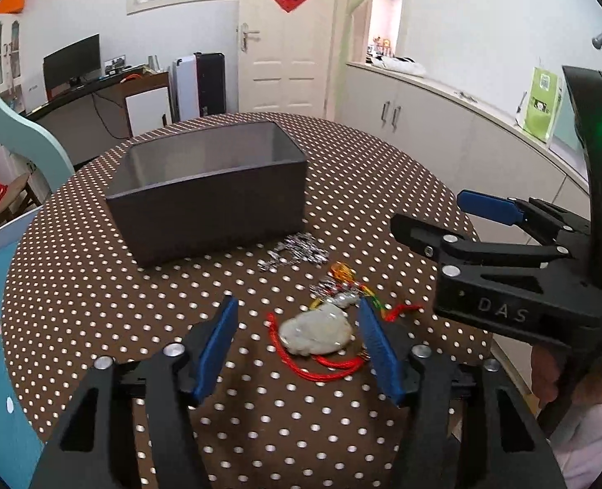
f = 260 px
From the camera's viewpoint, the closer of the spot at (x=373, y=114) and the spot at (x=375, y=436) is the spot at (x=375, y=436).
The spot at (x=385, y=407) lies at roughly 11.6 centimeters from the camera.
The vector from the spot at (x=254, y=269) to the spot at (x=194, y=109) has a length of 165.7 centimeters.
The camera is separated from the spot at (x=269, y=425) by 10.8 centimeters.
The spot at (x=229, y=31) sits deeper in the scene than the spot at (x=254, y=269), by 123.3 centimeters.
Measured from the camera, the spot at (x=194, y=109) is 139.9 centimeters away.
